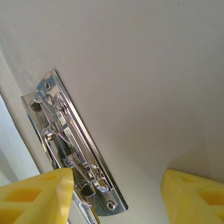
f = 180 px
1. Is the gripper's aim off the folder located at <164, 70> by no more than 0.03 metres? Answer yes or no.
no
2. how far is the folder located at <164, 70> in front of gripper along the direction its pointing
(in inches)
0.4 inches
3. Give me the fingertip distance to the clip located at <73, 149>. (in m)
0.044 metres
